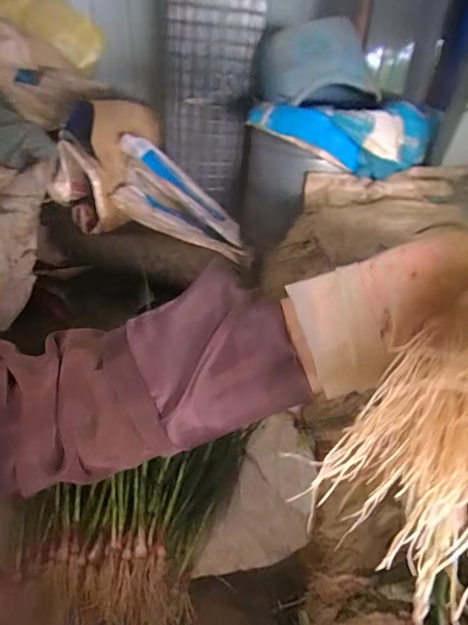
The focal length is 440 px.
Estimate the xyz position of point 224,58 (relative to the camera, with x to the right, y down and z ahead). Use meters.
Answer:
(-0.027, -0.711, 1.236)

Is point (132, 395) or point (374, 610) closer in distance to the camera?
point (132, 395)

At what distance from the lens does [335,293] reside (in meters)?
0.227

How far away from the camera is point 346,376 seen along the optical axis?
223 millimetres

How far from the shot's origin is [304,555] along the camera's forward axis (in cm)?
66.2

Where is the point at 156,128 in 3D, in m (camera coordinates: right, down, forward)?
(-0.242, -0.571, 1.375)

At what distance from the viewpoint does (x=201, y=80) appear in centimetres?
127.1

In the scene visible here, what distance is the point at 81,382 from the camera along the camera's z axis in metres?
0.253

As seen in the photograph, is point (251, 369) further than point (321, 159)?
No

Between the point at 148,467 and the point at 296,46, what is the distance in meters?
1.146

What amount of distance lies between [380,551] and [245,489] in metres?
0.276

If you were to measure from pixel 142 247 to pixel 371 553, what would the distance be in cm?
97.3

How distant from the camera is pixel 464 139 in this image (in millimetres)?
1227

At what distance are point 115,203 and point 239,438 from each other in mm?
747

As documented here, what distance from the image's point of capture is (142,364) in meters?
0.248

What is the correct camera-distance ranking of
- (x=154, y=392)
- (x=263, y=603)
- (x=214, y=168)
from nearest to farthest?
1. (x=154, y=392)
2. (x=263, y=603)
3. (x=214, y=168)

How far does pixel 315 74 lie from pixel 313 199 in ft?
1.039

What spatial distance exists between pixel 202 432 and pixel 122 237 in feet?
3.644

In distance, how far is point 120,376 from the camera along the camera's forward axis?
25.0 centimetres

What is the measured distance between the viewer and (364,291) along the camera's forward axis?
220 millimetres

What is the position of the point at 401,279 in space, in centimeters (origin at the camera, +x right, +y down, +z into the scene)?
(8.1, -1.6, 21.2)

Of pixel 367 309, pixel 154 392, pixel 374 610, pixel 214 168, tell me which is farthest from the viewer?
pixel 214 168
